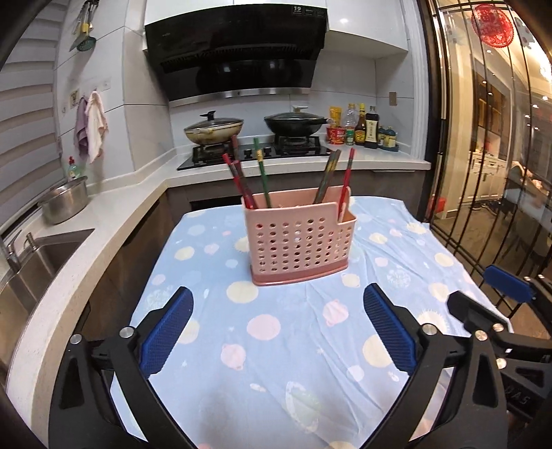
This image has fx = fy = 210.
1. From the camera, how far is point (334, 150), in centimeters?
107.9 centimeters from the camera.
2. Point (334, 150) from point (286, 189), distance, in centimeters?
Best guess: 41.3 centimeters.
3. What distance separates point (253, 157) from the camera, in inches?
It's 37.0 inches away.
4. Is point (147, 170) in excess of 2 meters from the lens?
nope
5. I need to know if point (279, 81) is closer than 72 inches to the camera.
yep
